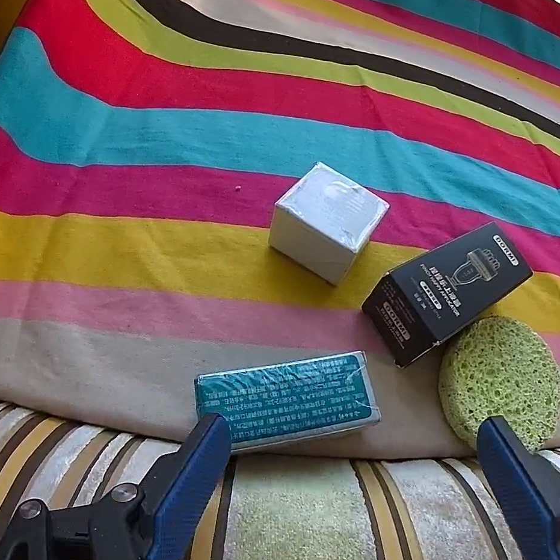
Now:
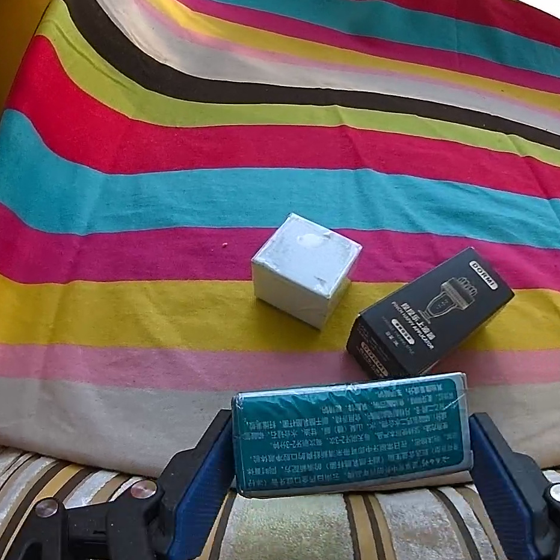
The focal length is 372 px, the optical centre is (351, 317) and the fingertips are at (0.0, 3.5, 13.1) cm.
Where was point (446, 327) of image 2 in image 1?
[470, 296]
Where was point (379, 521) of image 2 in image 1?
[392, 491]
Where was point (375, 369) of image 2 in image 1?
[395, 331]
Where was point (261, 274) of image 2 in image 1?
[284, 220]
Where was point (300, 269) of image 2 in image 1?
[326, 219]
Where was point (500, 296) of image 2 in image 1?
[519, 273]
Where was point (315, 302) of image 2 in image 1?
[340, 255]
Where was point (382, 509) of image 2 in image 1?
[393, 478]
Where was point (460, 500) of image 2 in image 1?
[468, 473]
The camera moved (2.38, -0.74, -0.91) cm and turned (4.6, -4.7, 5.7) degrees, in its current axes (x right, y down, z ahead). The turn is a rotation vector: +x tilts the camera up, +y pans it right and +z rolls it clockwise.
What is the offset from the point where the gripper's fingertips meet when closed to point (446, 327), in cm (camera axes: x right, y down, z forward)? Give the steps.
In image 1: (470, 296)
Lens distortion: small
Without the rotation = (470, 296) rotated by (-4.6, 4.7, -5.7) degrees = (503, 312)
Disparity in x = 503 − 446 = 57 px
Pixels from centre = 503 − 351 = 152 px
Depth = (focal length × move right − pixels from centre × move ahead) ÷ disparity = (372 × 2.38 − 152 × (-0.91)) ÷ 57 = (885.36 − (-138.32)) ÷ 57 = 1023.68 ÷ 57 = 18.0 cm
Right of the camera = (x − centre x) × depth ÷ focal length = (446 − 351) × 18.0 ÷ 372 = 4.6 cm
Down from the camera = (y − centre y) × depth ÷ focal length = (327 − 317) × 18.0 ÷ 372 = 0.5 cm
Offset = (right, down, depth) − fingertips = (4.6, 0.5, 18.0) − (0.0, 3.5, 13.1) = (4.6, -3.0, 4.9) cm
Between the fingers? no
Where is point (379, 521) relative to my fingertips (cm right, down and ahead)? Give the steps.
In image 1: (392, 491)
Lens distortion: large, but it mostly cancels out here
Without the rotation = (392, 491) rotated by (-4.6, 4.7, -5.7) degrees = (445, 525)
Disparity in x = 445 − 379 = 66 px
Pixels from centre = 445 − 351 = 94 px
Depth = (focal length × move right − pixels from centre × move ahead) ÷ disparity = (372 × 2.38 − 94 × (-0.91)) ÷ 66 = (885.36 − (-85.54)) ÷ 66 = 970.9 ÷ 66 = 14.7 cm
Right of the camera ≈ 1.2 cm
Down from the camera ≈ 9.0 cm
Offset = (right, down, depth) − fingertips = (1.2, 9.0, 14.7) − (0.0, 3.5, 13.1) = (1.2, 5.5, 1.6) cm
Between the fingers? no
